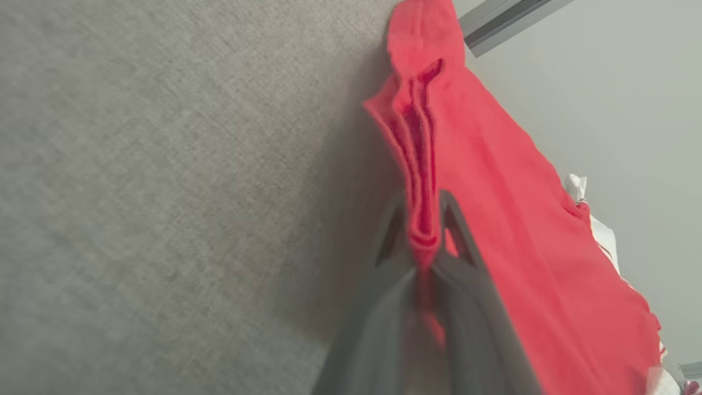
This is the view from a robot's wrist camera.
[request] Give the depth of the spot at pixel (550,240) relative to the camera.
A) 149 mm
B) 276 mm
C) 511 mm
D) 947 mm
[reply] B)
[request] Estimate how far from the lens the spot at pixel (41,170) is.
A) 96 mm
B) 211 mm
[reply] A)
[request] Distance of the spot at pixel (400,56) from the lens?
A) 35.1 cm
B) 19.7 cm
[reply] B)
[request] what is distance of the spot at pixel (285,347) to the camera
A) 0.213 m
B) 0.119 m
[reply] B)
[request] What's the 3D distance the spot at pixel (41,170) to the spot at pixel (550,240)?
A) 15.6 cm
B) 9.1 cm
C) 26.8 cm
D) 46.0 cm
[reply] C)
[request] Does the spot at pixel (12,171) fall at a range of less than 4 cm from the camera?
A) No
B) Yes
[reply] A)
